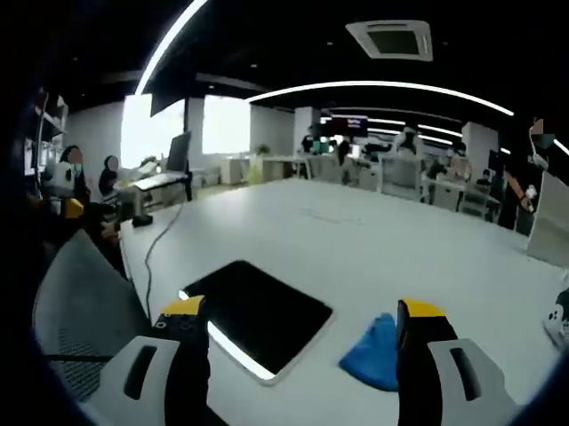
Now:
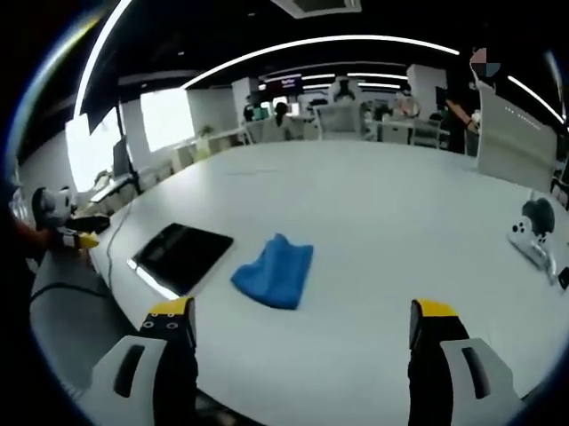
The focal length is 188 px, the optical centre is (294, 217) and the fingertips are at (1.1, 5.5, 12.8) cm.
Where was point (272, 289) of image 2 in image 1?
[386, 373]
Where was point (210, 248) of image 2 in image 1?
[304, 314]
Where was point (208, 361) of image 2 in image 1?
out of view
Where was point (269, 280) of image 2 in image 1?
[385, 364]
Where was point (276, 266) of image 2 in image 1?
[389, 350]
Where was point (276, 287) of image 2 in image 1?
[391, 371]
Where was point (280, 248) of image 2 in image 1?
[392, 331]
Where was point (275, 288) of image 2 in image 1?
[390, 373]
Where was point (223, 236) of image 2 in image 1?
[319, 302]
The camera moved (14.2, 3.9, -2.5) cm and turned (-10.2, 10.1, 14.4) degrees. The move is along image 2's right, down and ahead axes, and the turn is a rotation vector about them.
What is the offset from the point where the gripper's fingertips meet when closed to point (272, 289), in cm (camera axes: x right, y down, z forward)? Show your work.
Match in image 1: (386, 373)
Lens distortion: too large to triangulate
Estimated depth ≈ 21.0 cm
Right of the camera ≈ -2.6 cm
Down from the camera ≈ 8.6 cm
Offset = (right, down, depth) - fingertips = (-2.6, 8.6, 21.0) - (1.1, 5.5, 12.8) = (-3.7, 3.1, 8.2) cm
Between the fingers? no
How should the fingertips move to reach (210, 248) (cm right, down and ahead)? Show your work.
Match in image 1: (304, 314)
Lens distortion: too large to triangulate
Estimated depth ≈ 30.1 cm
Right of the camera ≈ -14.7 cm
Down from the camera ≈ 5.3 cm
Offset = (right, down, depth) - fingertips = (-14.7, 5.3, 30.1) - (1.1, 5.5, 12.8) = (-15.8, -0.2, 17.3) cm
Between the fingers? no
